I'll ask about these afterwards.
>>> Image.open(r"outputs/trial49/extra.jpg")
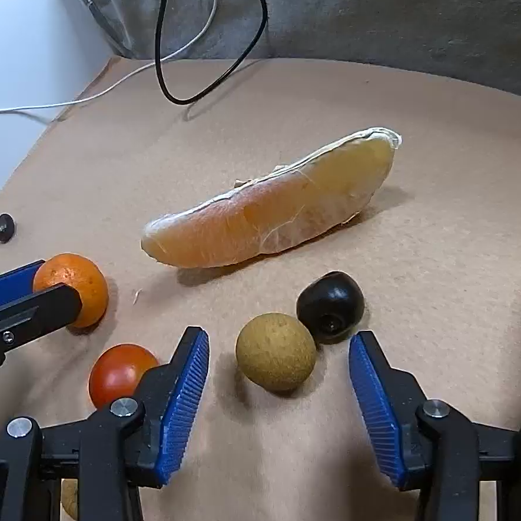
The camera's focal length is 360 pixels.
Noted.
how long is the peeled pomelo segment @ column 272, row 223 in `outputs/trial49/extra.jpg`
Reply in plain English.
Probably 0.103 m.

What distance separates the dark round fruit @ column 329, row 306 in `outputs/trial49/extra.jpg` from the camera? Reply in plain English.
It's 0.119 m away.

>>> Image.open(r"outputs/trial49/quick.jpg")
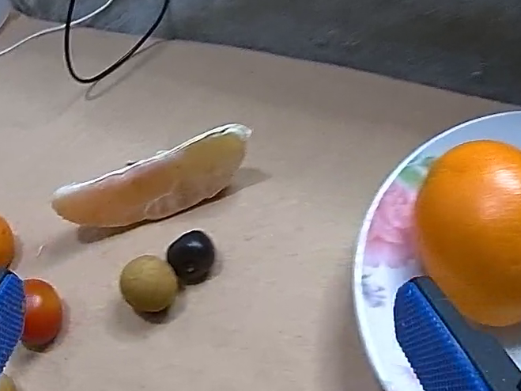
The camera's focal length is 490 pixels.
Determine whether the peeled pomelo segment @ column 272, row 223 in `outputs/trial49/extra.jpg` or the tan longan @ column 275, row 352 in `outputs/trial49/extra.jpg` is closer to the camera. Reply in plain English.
Closer: the tan longan

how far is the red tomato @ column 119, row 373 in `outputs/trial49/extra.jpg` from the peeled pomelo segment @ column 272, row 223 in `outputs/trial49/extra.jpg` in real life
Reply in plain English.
Close to 0.085 m.

